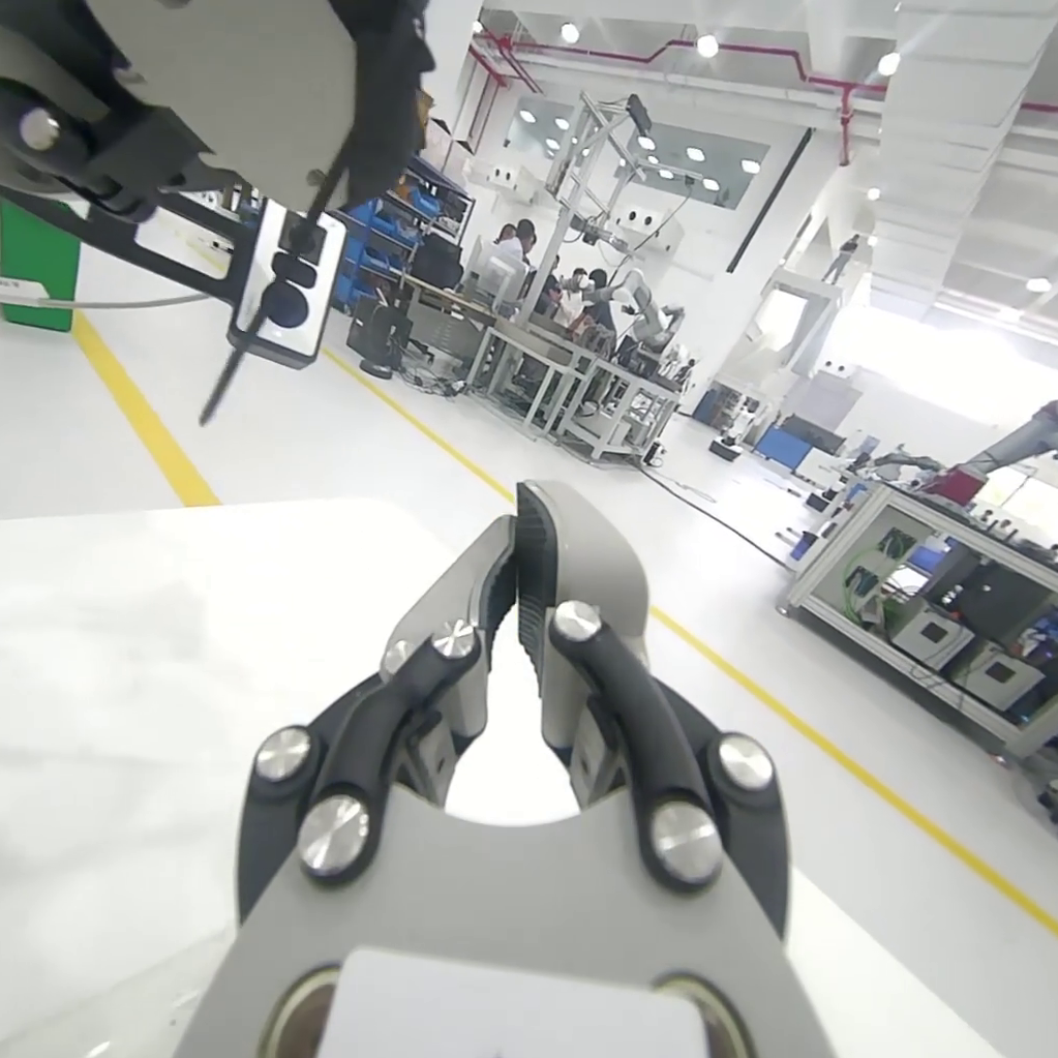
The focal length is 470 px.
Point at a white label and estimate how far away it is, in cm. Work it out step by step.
Position in the image: (412, 1022)
Endpoints: (328, 1020), (700, 1020)
Span in the image = 700 − 328 = 372 px
Physical span ≈ 3.4 cm
Distance = focal length × physical span ÷ span in the image = 470 × 3.4 ÷ 372 = 4.3 cm
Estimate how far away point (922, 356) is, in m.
5.435
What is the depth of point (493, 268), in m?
4.088
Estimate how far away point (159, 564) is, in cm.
33.9
